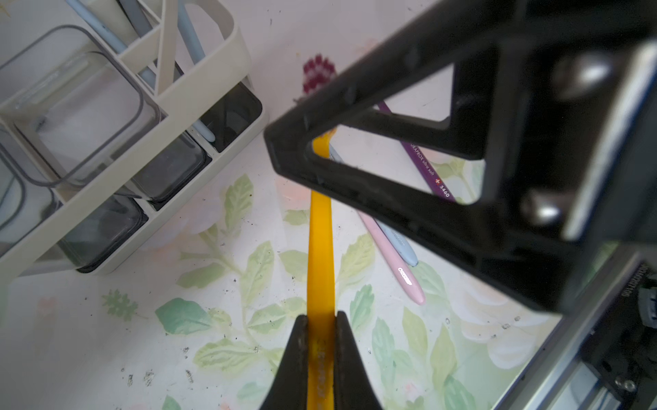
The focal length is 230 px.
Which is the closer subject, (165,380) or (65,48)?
(65,48)

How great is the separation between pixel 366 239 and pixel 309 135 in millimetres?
194

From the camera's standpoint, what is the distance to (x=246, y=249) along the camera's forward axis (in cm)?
23.5

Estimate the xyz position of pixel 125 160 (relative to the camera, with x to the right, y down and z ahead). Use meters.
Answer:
(-0.124, -0.022, 0.146)

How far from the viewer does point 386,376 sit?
22.4 centimetres

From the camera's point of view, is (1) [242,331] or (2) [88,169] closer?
(2) [88,169]

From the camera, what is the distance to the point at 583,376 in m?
0.234

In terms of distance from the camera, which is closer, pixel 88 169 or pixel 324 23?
pixel 88 169

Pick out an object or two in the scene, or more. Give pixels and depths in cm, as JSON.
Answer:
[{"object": "white toothbrush holder", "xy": [199, 95], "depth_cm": 15.4}]

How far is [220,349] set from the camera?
219mm

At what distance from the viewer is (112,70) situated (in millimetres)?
150

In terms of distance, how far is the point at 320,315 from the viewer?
0.088m

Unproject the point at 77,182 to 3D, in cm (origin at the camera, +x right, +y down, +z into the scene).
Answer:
(-14.8, -0.9, 14.0)

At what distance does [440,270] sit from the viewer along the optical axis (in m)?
0.243

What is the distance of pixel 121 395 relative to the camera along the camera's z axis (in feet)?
0.685

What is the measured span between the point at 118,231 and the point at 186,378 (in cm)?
14.2

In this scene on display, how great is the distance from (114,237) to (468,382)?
36.2 cm

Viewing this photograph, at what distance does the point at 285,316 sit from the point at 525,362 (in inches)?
9.73
